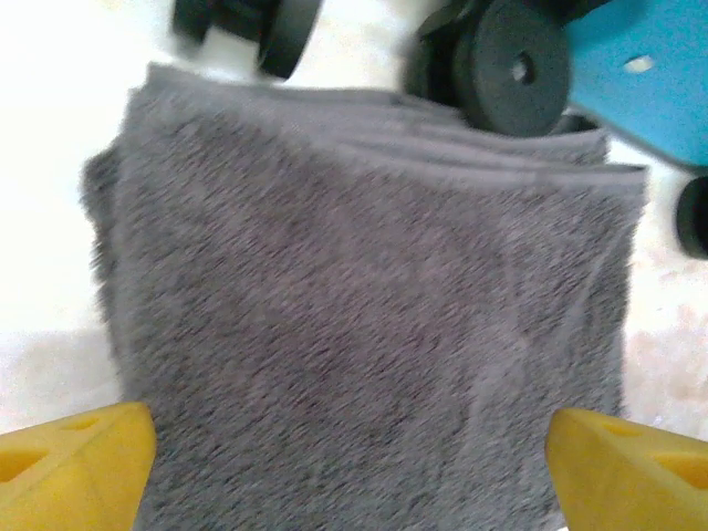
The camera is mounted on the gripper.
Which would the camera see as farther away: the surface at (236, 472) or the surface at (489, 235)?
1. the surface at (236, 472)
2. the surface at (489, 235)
2
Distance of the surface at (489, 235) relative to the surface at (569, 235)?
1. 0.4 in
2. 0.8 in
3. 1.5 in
3
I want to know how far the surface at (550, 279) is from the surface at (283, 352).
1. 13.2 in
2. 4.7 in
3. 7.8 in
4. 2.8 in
2
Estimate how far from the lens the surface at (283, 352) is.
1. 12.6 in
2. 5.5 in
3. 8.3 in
2
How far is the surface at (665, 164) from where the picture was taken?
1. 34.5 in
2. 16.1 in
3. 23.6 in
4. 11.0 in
4
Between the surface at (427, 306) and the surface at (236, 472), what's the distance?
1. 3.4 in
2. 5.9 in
1
